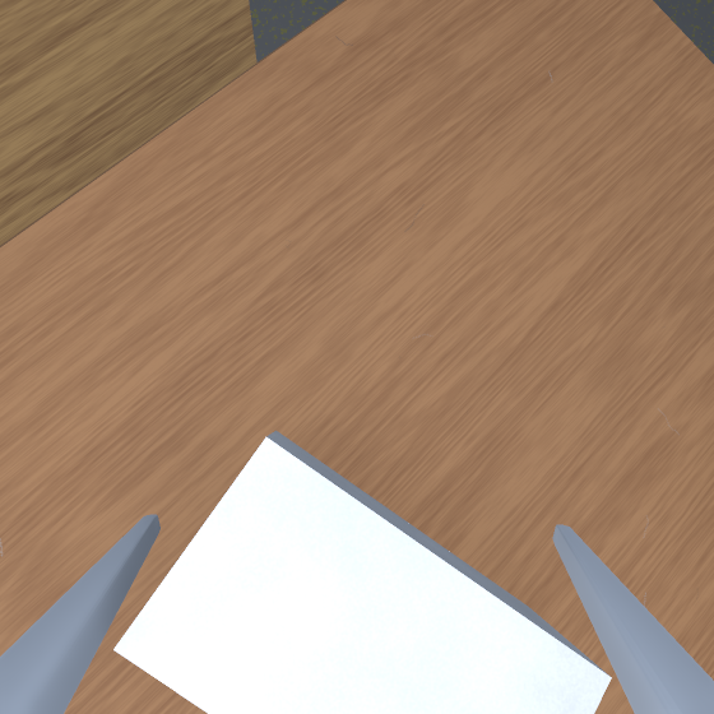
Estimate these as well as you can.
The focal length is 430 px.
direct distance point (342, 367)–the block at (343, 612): 7.1 centimeters
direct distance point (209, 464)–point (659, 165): 20.1 centimeters
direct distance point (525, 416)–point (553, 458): 1.7 centimeters
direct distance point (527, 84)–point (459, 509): 16.1 centimeters
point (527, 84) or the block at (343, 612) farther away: point (527, 84)
